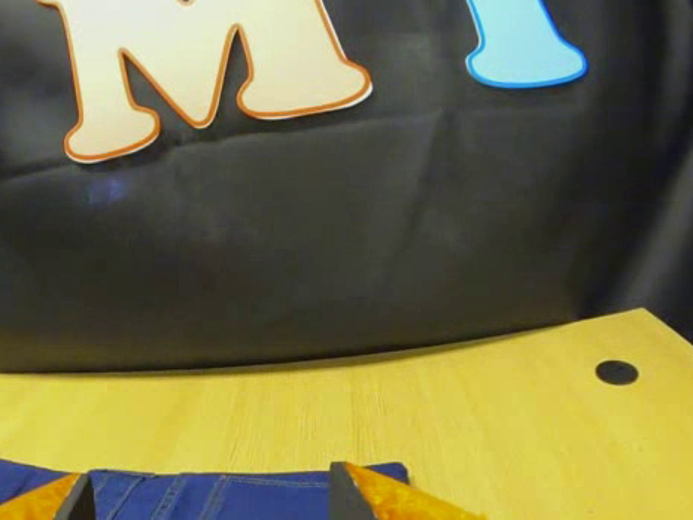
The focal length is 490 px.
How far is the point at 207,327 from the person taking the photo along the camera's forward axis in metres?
0.577

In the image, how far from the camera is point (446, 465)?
0.401 meters

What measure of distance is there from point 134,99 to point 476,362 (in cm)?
54.1

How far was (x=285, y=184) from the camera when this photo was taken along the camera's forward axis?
53.0 centimetres

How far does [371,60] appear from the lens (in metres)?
0.507

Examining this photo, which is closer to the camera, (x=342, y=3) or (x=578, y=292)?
(x=342, y=3)

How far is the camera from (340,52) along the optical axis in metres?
0.501

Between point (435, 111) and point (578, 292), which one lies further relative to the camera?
point (578, 292)

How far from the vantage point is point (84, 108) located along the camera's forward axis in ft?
1.550

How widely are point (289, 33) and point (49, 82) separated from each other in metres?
0.296

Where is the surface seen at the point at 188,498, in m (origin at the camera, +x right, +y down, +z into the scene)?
(-0.111, 0.214, 0.317)

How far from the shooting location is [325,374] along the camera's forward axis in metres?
0.575

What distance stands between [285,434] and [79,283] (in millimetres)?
337

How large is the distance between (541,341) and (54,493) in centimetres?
60.7

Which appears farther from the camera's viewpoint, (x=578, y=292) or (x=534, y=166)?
(x=578, y=292)

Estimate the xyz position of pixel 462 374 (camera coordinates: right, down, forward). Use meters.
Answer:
(0.145, 0.150, 0.547)

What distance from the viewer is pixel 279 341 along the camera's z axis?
1.949 feet

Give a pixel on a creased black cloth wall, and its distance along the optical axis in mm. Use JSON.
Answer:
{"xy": [218, 231], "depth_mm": 538}
